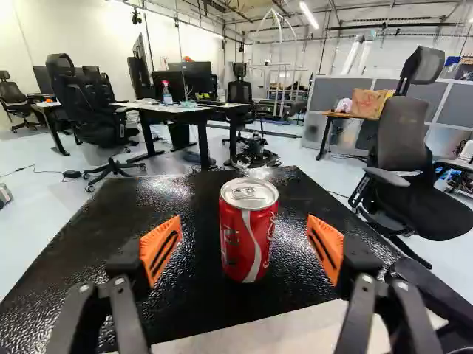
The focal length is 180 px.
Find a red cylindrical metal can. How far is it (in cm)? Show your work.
Location: (247, 240)
Opposite edges: (219, 230), (273, 230)
Apparent size = 273 - 219 = 54 px
Actual size: about 5.0 cm
Depth = focal length * actual size / apparent size = 180 * 5.0 / 54 = 16.7 cm
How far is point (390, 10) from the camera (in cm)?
512.8
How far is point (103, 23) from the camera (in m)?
4.17
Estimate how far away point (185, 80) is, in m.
1.92
